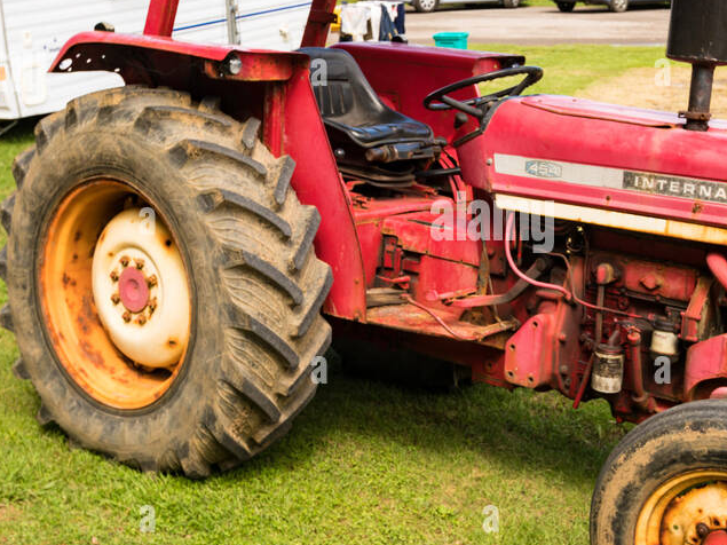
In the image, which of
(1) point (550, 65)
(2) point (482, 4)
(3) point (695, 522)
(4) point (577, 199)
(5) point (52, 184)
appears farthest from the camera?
(2) point (482, 4)

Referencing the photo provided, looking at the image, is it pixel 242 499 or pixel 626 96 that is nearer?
pixel 242 499

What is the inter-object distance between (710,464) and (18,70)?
10.3 meters

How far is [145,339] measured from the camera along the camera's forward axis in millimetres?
4666

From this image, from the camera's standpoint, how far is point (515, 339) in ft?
13.6

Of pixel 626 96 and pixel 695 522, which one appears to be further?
pixel 626 96

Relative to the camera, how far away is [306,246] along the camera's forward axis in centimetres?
415

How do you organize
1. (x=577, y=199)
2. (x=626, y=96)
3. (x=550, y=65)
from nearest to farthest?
(x=577, y=199)
(x=626, y=96)
(x=550, y=65)

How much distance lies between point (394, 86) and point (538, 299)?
1.71m

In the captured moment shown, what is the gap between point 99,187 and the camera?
465 cm

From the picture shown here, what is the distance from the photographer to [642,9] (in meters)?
26.3

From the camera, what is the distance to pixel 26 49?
480 inches

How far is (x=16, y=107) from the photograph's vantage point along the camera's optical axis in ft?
39.7

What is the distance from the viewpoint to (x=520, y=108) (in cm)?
403

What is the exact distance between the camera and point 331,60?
4.99 m

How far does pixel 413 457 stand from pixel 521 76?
5.26ft

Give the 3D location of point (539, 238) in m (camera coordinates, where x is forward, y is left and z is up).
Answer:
(4.14, -0.64, 0.12)

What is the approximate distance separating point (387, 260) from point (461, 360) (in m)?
0.50

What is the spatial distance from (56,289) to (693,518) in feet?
9.08

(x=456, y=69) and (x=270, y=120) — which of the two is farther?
(x=456, y=69)

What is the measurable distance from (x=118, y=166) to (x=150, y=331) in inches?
26.1

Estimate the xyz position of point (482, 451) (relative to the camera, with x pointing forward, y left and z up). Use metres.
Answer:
(4.81, -0.50, -0.75)

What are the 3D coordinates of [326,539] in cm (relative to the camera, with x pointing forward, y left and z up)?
(402, 12, -92)
